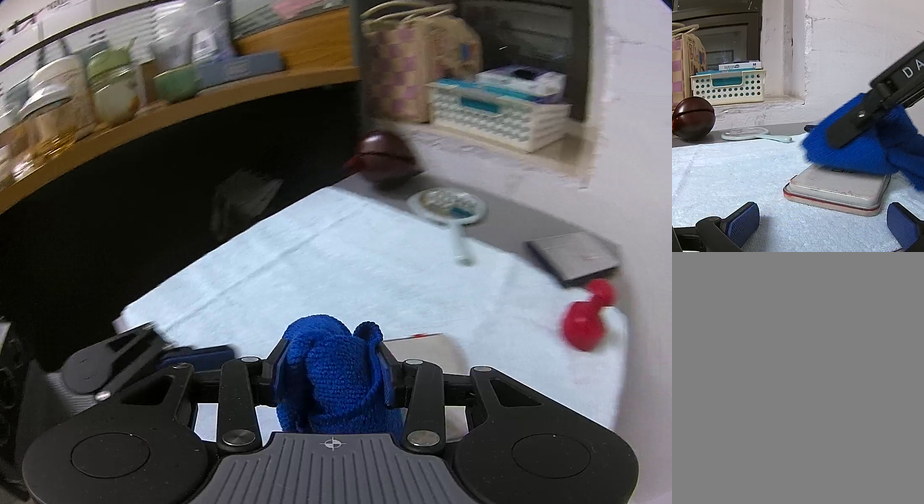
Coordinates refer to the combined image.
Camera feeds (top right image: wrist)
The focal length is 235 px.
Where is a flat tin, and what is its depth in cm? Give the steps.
Position in the image: (839, 190)
Edge pixels: (788, 182), (883, 197)
Apparent span = sqrt((883 - 788)**2 + (197 - 182)**2) = 96 px
Real span ~ 7.5 cm
Depth = focal length * real span / apparent span = 235 * 7.5 / 96 = 18.4 cm
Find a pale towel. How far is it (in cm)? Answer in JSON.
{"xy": [704, 180], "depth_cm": 21.7}
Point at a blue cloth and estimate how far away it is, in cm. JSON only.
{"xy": [861, 146], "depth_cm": 16.5}
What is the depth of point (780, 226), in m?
0.153
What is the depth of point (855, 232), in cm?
14.7
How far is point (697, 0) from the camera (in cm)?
108.5
